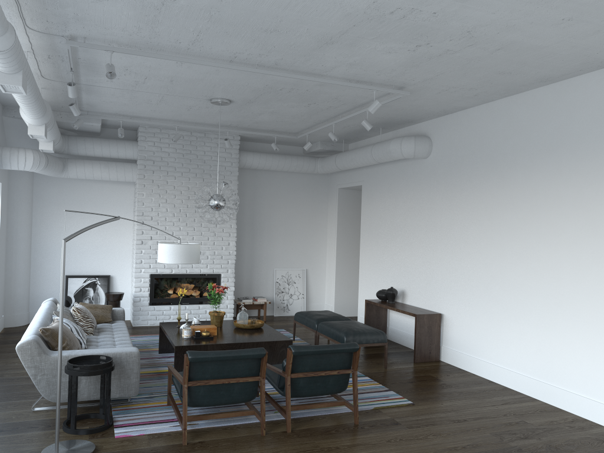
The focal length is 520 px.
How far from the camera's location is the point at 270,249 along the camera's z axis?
983 cm

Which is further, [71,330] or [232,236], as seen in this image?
[232,236]

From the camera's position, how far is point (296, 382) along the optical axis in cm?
441

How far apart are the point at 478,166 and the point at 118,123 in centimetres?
548

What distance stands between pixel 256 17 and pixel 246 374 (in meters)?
2.77

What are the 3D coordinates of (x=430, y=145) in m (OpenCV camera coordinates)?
(1.77, -1.10, 7.16)

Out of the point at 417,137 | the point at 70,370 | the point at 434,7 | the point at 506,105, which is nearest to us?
the point at 434,7

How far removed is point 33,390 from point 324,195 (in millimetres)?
6371

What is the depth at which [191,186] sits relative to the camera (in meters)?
8.70

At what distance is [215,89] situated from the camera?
6016mm

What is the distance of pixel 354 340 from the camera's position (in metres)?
6.17

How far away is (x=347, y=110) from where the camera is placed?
6840 millimetres

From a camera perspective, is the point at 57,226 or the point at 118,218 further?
the point at 57,226

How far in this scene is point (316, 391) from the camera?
450 cm

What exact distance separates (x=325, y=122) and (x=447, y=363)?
147 inches

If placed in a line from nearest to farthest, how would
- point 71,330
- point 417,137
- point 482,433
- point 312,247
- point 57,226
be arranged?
point 482,433 → point 71,330 → point 417,137 → point 57,226 → point 312,247

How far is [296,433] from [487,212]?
3446 mm

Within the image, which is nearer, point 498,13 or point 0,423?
point 498,13

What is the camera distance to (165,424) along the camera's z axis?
4.32m

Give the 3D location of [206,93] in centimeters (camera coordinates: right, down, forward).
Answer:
(-113, -157, 619)

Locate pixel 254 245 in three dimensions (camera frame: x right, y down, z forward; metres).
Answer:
(-0.88, 0.36, 9.72)

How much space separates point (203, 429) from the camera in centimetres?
427

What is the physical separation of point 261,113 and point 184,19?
10.6 ft
